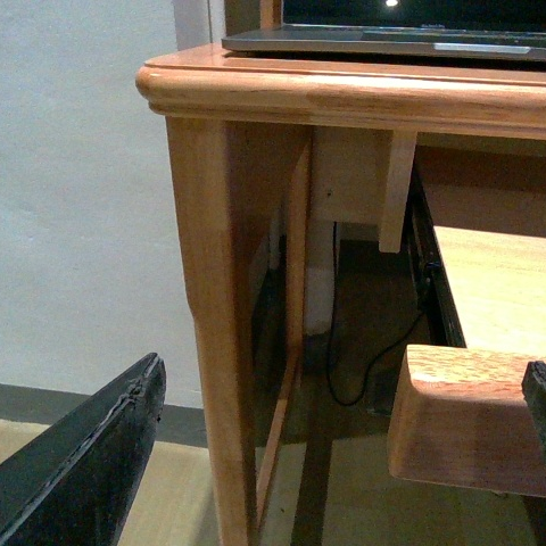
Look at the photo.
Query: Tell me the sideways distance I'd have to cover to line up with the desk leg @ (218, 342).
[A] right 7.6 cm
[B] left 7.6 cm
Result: [B]
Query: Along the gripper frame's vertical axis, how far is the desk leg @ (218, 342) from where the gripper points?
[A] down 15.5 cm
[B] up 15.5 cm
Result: [A]
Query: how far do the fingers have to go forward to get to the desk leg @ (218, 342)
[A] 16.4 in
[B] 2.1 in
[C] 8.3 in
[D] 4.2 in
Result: [C]
